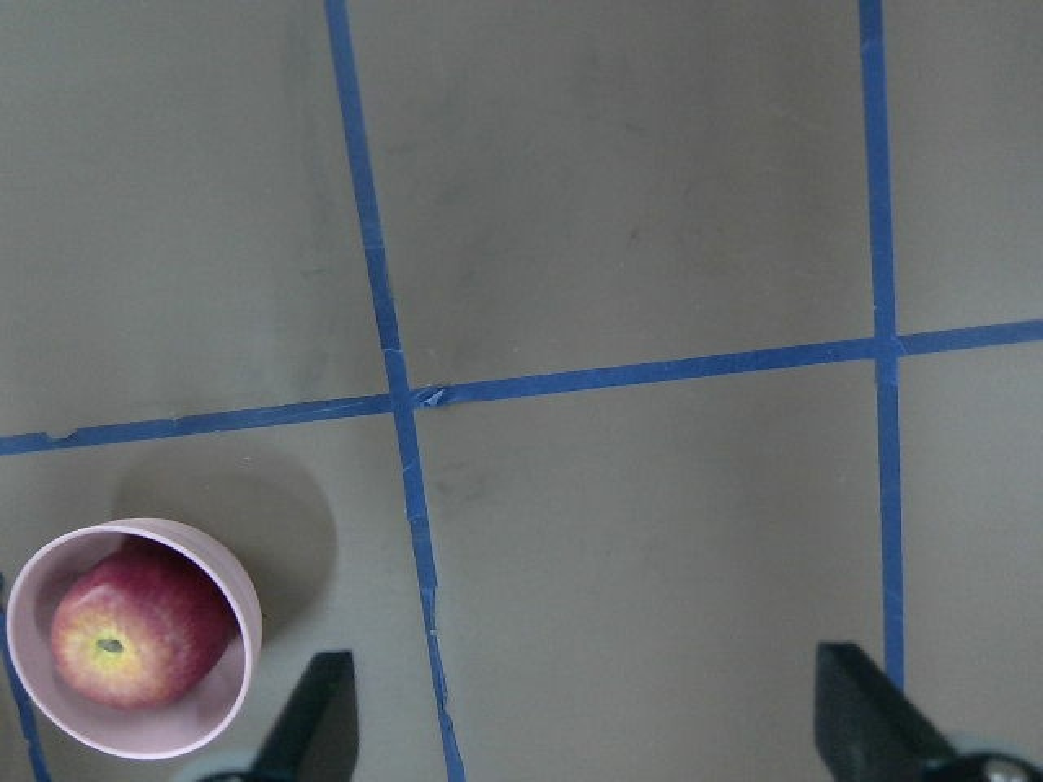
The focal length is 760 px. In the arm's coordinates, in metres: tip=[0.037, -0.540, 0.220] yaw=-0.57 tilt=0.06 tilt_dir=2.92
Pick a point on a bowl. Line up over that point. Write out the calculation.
Bowl: at (165, 732)
Where the gripper would land: (578, 453)
Gap right in the image ≈ -0.207 m
Gap up in the image ≈ -0.133 m
Image right, in the arm's axes = (cos(yaw), sin(yaw)) = (cos(-0.57), sin(-0.57)) = (0.842, -0.540)
Image up, in the arm's axes = (-sin(yaw), cos(yaw)) = (0.540, 0.842)
Move = gap right × image right + gap up × image up = -0.207 × (0.842, -0.540) + (-0.133) × (0.540, 0.842) = (-0.246, 0.000) m
Goal = tip + move = (0.037, -0.540) + (-0.246, 0.000) = (-0.209, -0.540) m
Length of the move = √((-0.246)² + 0.000²) = 0.246 m
Lined up to begin with (within 0.02 m)? 0.246 ≥ 0.02, so no
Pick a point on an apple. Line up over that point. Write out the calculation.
Apple: at (142, 626)
Where the gripper would land: (578, 453)
Gap right in the image ≈ -0.196 m
Gap up in the image ≈ -0.065 m
Image right, in the arm's axes = (cos(yaw), sin(yaw)) = (cos(-0.57), sin(-0.57)) = (0.842, -0.540)
Image up, in the arm's axes = (-sin(yaw), cos(yaw)) = (0.540, 0.842)
Move = gap right × image right + gap up × image up = -0.196 × (0.842, -0.540) + (-0.065) × (0.540, 0.842) = (-0.200, 0.051) m
Goal = tip + move = (0.037, -0.540) + (-0.200, 0.051) = (-0.163, -0.489) m
Length of the move = √((-0.200)² + 0.051²) = 0.206 m
Lined up to begin with (within 0.02 m)? 0.206 ≥ 0.02, so no
